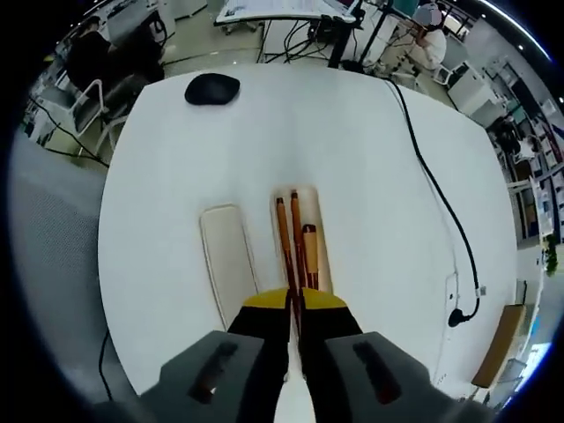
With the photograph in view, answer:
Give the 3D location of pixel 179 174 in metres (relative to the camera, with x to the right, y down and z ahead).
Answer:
(-0.150, -0.042, 0.216)

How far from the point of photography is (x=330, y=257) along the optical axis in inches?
8.26

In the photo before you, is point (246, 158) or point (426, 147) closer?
point (246, 158)

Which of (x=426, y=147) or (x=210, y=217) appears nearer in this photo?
(x=210, y=217)

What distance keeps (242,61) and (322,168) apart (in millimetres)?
1829

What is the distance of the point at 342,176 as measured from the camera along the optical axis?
241mm

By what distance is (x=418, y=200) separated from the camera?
0.815 feet

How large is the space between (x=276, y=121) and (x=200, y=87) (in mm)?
144

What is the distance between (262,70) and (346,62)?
168.9 cm

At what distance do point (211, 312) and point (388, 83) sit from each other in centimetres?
55.3

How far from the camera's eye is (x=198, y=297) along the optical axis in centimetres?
17.9

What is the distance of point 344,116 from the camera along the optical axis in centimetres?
27.3

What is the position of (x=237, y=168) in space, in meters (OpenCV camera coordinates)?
(-0.068, -0.047, 0.227)

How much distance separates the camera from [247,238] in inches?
8.01

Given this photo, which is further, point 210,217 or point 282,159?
point 282,159

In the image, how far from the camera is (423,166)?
0.270m

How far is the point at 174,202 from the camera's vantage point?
0.205 metres
